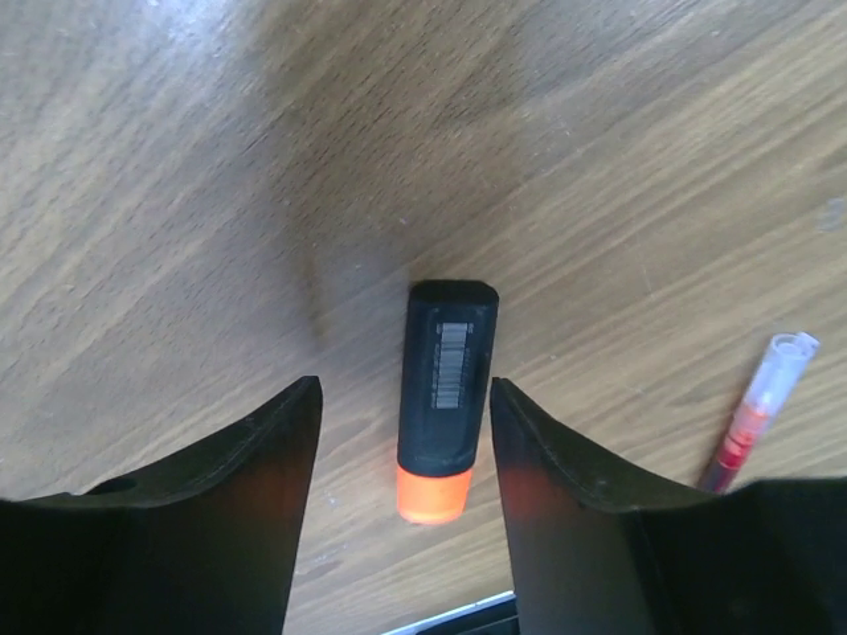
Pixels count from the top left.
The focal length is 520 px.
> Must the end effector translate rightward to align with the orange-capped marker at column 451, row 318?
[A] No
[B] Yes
B
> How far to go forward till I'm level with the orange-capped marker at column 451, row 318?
8 mm
